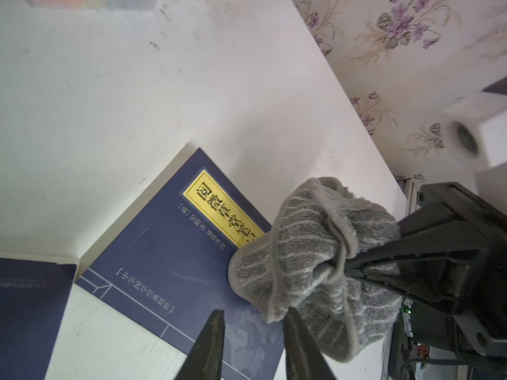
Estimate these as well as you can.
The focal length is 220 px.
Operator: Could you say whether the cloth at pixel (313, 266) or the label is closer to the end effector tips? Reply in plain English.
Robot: Between the cloth and the label, my fingertips are closest to the cloth.
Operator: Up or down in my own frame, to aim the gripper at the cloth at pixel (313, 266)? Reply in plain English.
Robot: To aim directly at the cloth at pixel (313, 266), the end effector must shift, in its own frame, down.
